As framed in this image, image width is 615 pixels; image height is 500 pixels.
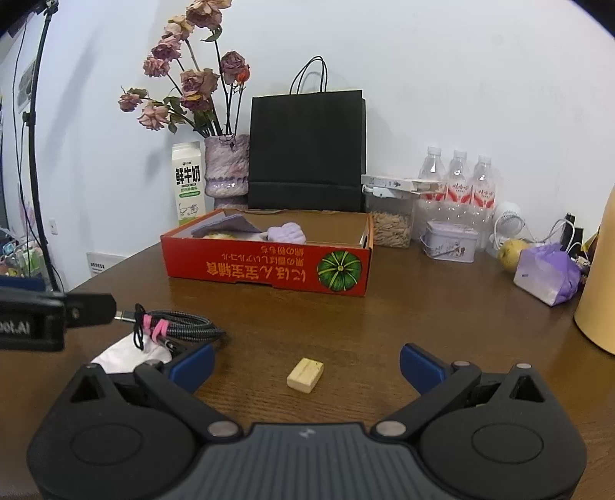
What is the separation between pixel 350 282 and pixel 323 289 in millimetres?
39

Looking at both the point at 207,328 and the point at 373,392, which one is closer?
the point at 373,392

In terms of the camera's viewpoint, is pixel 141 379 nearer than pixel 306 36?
Yes

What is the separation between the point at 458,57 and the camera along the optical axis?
0.453m

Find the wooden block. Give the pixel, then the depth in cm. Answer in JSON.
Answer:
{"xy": [305, 375], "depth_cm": 23.4}

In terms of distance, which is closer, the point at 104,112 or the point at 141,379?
the point at 141,379

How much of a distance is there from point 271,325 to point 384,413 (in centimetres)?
16.6

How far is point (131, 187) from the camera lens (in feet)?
2.770

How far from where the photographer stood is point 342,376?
0.251m

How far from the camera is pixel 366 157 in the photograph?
624mm

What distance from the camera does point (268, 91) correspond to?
61.2 cm

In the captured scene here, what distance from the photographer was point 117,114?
74.1 cm

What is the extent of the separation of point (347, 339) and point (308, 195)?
0.371 metres

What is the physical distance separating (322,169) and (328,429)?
1.835 ft

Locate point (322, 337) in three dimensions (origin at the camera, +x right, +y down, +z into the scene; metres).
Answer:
(0.015, 0.065, 0.308)

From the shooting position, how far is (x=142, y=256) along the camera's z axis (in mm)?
542

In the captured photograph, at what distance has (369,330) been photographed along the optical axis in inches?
12.57

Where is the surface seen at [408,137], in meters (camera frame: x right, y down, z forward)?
(0.231, -0.324, 0.576)
